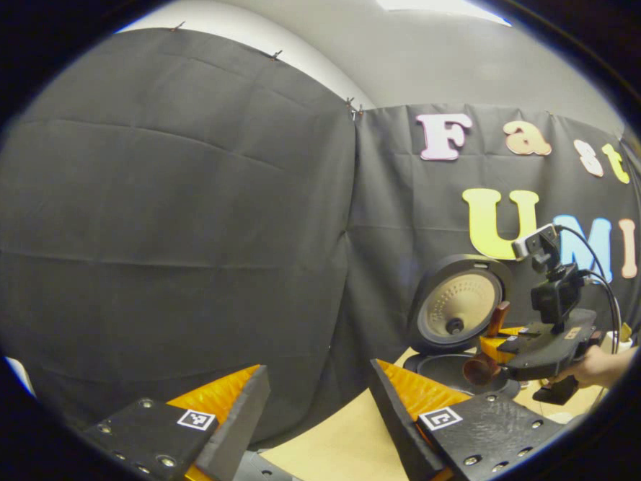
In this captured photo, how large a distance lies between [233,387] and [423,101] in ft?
11.435

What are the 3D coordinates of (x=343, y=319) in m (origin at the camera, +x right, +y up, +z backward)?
(0.114, -0.441, -1.065)

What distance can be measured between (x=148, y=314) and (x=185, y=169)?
463mm

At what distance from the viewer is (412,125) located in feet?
3.544

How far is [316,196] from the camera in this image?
98.1cm

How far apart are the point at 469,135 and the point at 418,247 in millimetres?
736

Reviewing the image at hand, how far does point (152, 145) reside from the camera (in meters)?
0.455

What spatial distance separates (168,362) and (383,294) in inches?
35.37

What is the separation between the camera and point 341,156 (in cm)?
112.9

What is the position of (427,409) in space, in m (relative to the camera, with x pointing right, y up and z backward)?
(0.052, -0.091, -0.073)

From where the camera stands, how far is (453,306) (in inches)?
18.32

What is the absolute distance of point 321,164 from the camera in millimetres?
1018

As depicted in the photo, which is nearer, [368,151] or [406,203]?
[406,203]

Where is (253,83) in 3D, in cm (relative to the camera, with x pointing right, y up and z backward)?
(-27.0, 73.1, -70.2)

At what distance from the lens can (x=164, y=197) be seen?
502 millimetres

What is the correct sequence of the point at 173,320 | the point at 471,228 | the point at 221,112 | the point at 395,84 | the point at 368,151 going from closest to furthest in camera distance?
1. the point at 173,320
2. the point at 221,112
3. the point at 471,228
4. the point at 368,151
5. the point at 395,84

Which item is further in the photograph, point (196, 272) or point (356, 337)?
point (356, 337)

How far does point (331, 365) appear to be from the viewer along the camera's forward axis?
1028mm

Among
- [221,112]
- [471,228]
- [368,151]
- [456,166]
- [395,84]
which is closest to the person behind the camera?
[221,112]

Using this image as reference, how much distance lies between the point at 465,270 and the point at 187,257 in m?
0.690

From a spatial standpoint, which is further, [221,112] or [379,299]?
[379,299]

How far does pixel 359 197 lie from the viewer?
114.3 cm

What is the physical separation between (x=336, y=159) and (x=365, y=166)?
0.567 feet
